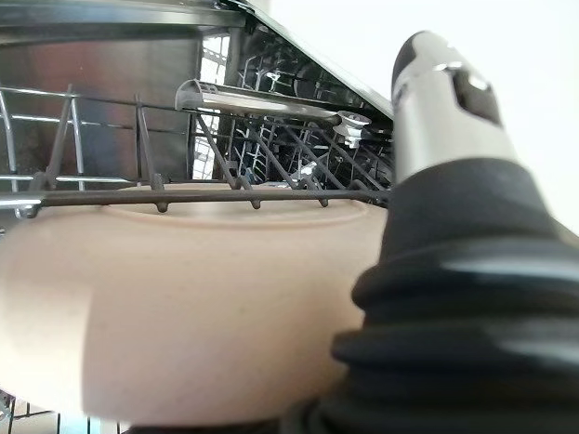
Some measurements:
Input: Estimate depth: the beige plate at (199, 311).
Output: 75 millimetres.
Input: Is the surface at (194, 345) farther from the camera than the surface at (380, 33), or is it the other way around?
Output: The surface at (380, 33).
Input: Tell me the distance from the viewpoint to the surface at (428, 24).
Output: 137 millimetres.
